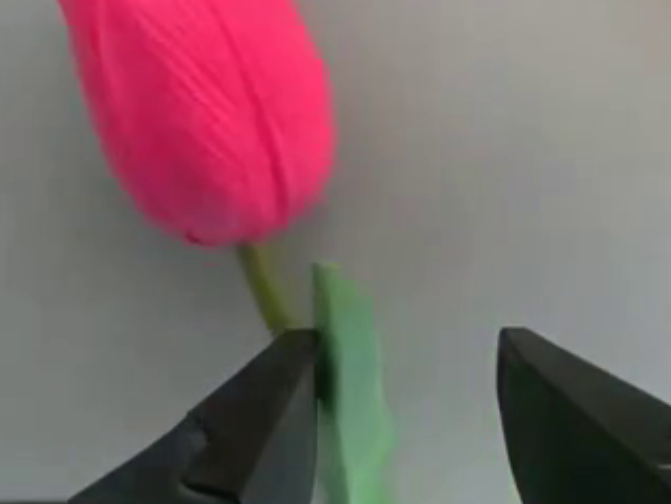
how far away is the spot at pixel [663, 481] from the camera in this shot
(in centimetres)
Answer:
Looks like 6.2 cm.
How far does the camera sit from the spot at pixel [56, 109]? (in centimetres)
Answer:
About 10.7 cm from the camera.
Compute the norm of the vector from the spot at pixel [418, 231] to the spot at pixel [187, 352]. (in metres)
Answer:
0.046 m
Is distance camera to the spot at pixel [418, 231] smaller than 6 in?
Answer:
yep
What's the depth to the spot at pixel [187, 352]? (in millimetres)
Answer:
Roughly 121 mm from the viewpoint.
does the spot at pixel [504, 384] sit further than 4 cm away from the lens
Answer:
yep
